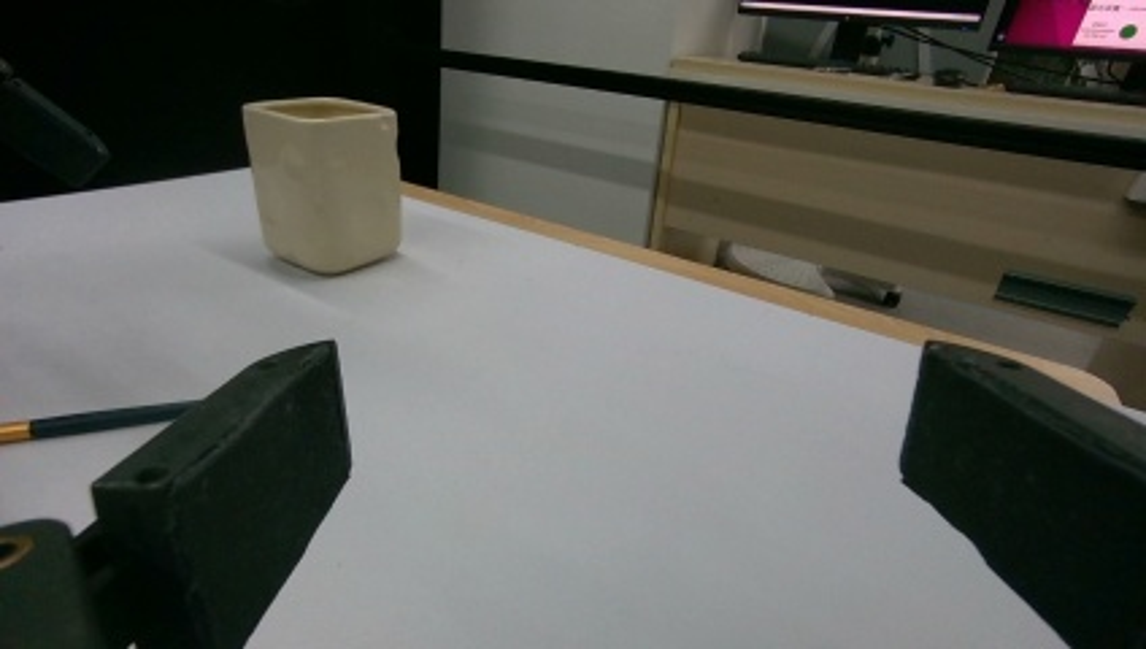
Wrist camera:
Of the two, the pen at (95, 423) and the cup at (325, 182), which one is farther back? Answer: cup
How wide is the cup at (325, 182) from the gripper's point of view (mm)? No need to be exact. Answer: 96
